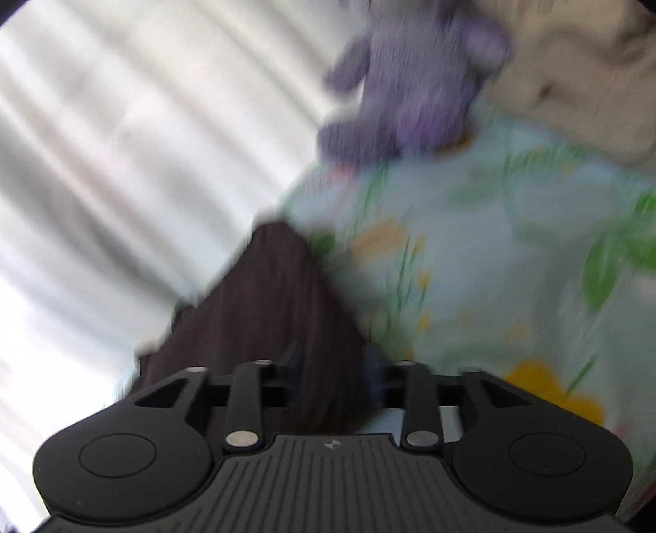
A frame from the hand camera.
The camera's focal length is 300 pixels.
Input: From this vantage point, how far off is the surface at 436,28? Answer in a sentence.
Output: Relative to the camera, the surface at 436,28 sits at a depth of 0.268 m.
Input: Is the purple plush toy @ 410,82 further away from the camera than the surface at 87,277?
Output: no
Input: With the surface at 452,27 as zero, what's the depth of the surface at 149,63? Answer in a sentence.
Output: Taking the surface at 452,27 as the reference, the surface at 149,63 is farther away by 0.137 m.
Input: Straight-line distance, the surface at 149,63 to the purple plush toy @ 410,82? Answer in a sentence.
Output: A string stretched from the surface at 149,63 to the purple plush toy @ 410,82 would measure 0.476 m.
